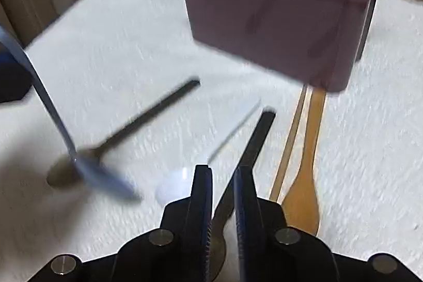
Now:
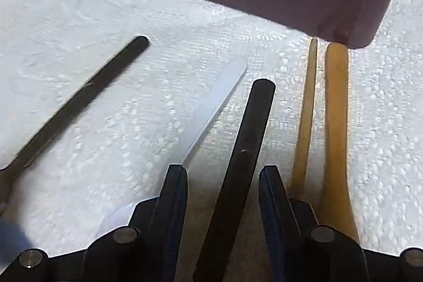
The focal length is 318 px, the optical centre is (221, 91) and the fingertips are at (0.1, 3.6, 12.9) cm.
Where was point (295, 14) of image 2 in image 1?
[297, 70]
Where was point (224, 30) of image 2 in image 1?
[249, 78]
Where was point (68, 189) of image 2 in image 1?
[140, 162]
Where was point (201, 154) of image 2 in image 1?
[227, 148]
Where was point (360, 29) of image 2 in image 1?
[333, 83]
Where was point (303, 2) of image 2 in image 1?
[303, 63]
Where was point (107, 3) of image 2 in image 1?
[172, 54]
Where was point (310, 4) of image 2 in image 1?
[307, 64]
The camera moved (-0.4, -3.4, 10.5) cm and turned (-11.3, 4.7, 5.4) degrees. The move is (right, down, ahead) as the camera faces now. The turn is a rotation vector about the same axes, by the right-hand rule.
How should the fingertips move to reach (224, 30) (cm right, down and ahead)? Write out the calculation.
Match in image 1: (249, 78)
Lens distortion: too large to triangulate
Depth ≈ 19.0 cm
Right of the camera = (x − centre x) × depth / focal length = (224 − 221) × 19.0 / 318 = 0.2 cm
Down from the camera = (y − centre y) × depth / focal length = (30 − 91) × 19.0 / 318 = -3.6 cm
Offset = (right, down, depth) − fingertips = (0.2, -3.6, 19.0) − (0.1, 3.6, 12.9) = (0.1, -7.2, 6.1) cm
Would closing now pinch that exact spot? no
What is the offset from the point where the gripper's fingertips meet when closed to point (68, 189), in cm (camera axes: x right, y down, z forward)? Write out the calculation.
Match in image 1: (140, 162)
Lens distortion: too large to triangulate
Depth ≈ 14.3 cm
Right of the camera ≈ -7.8 cm
Down from the camera ≈ 5.0 cm
Offset = (right, down, depth) − fingertips = (-7.8, 5.0, 14.3) − (0.1, 3.6, 12.9) = (-7.9, 1.4, 1.4) cm
Would closing now pinch that exact spot? no
